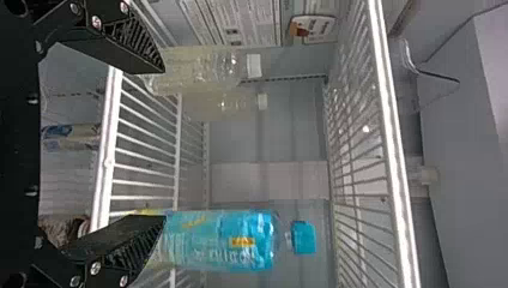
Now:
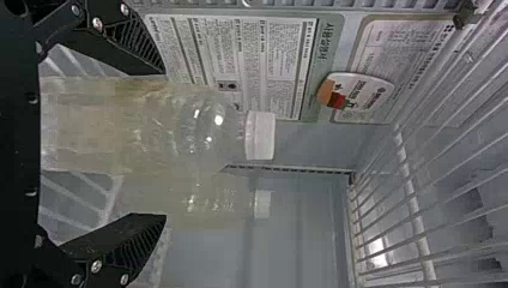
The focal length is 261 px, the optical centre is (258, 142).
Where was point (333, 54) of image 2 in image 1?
[293, 6]
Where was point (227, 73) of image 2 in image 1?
[231, 25]
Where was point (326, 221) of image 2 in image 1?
[310, 111]
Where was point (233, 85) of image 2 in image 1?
[235, 31]
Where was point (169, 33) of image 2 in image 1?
[193, 7]
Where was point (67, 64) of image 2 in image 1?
hidden
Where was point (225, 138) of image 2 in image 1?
[238, 69]
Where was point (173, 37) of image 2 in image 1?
[196, 9]
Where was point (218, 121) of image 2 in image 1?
[234, 62]
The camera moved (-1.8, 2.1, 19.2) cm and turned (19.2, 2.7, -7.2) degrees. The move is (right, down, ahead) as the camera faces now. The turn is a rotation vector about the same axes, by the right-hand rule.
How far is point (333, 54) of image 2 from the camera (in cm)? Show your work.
Same point in image 1: (293, 6)
Lens distortion: small
Without the rotation = (293, 6) rotated by (-19.2, -2.7, 7.2) degrees = (287, 108)
Shift in y = 108 - 54 = 54 px
Pixels from centre = 108 - 142 = -34 px
Depth = (focal length * move down - pixels from centre * move ahead) / shift = (261 * 2.1 - (-34) * 19.2) / 54 = (548.1 - (-652.8)) / 54 = 1200.9 / 54 = 22.2 cm
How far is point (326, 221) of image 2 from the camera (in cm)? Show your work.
Same point in image 1: (310, 111)
Lens distortion: small
Without the rotation = (310, 111) rotated by (-19.2, -2.7, 7.2) degrees = (296, 205)
Shift in x = 296 - 326 = -30 px
Pixels from centre = 296 - 258 = 38 px
Depth = (focal length * move right - pixels from centre * move ahead) / shift = (261 * (-1.8) - 38 * 19.2) / (-30) = (-469.8 - 729.6) / (-30) = -1199.4 / (-30) = 40.0 cm
